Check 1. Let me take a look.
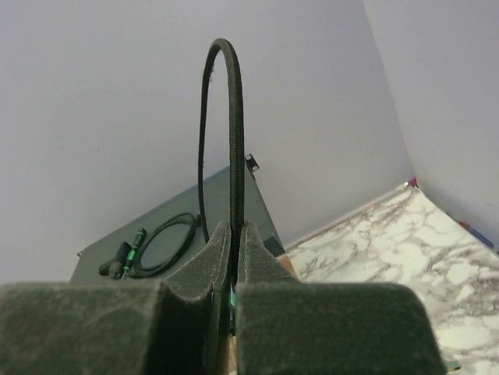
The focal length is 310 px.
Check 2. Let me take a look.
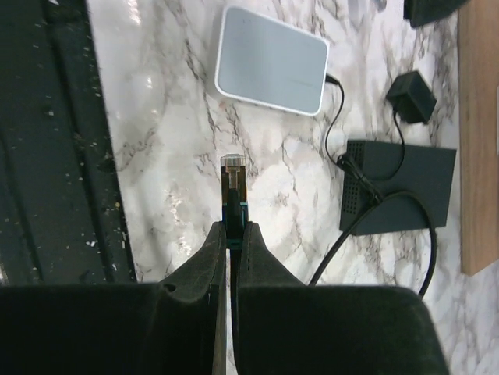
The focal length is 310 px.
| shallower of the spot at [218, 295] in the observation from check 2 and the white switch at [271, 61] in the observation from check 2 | The spot at [218, 295] in the observation from check 2. |
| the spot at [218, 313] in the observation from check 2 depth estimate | 0.066 m. |
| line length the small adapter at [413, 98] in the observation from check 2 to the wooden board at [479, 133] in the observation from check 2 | 0.169 m. |
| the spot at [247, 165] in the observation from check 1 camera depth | 0.665 m. |
